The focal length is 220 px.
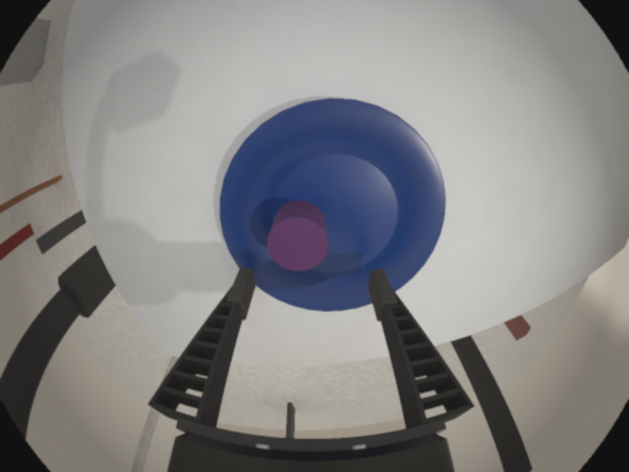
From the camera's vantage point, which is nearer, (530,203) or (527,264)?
(530,203)

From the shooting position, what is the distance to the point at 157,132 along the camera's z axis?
126 millimetres

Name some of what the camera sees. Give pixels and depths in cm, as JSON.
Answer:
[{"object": "cylinder", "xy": [298, 236], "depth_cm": 12.9}, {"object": "plate", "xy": [353, 192], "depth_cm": 15.0}]

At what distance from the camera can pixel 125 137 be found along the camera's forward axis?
0.12 metres

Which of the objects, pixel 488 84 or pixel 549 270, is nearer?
pixel 488 84

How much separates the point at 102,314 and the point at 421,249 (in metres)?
2.78

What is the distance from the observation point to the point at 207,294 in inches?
7.79

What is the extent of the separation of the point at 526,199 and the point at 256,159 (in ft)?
0.86

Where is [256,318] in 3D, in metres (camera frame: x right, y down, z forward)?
(-0.061, 0.085, 0.212)

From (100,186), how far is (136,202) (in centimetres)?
5.5

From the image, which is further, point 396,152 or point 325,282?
point 325,282

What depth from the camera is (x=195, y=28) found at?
0.09 m

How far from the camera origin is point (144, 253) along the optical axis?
0.17 m

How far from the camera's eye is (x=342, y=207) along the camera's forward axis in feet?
0.51

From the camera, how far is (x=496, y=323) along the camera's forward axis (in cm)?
24.7

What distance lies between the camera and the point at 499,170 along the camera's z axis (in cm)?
14.3

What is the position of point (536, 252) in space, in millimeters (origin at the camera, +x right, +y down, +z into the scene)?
(297, 22, 187)

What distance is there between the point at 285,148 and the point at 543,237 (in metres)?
0.33
